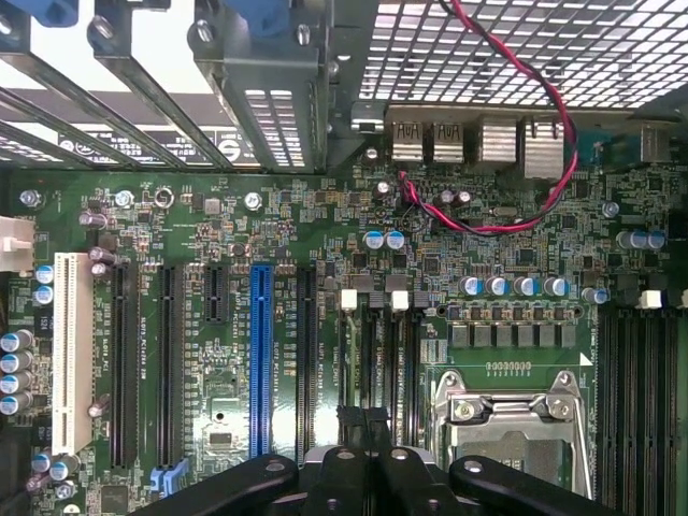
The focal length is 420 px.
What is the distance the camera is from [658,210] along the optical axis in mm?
205

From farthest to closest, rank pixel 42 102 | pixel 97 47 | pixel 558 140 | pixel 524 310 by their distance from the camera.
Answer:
1. pixel 524 310
2. pixel 558 140
3. pixel 42 102
4. pixel 97 47

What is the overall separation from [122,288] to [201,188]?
5.7 centimetres

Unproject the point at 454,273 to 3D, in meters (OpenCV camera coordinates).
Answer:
(0.052, 0.005, 0.200)

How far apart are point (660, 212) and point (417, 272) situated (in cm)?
12.5

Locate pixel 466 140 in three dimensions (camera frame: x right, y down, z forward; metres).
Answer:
(0.054, -0.054, 0.185)

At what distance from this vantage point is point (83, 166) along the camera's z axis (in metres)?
0.186

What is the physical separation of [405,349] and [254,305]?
7.2 cm

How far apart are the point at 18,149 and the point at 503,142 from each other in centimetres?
19.2

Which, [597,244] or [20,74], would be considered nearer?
[20,74]

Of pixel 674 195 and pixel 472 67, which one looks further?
pixel 674 195

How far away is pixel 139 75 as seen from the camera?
0.098 meters

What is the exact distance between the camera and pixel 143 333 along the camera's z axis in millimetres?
192

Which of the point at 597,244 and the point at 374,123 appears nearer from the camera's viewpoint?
the point at 374,123

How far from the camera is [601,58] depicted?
0.124 meters

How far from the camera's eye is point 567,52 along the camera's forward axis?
0.396 feet

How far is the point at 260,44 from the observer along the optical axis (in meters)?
0.086

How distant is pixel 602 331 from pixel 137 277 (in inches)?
8.65

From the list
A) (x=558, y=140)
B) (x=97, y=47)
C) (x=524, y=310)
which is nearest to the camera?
(x=97, y=47)

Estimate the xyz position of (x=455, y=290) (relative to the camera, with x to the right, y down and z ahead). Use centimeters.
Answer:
(5.3, 1.3, 20.0)

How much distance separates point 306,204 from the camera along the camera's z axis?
19.7cm

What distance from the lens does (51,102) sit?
0.115m

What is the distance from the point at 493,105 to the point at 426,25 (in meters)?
0.067
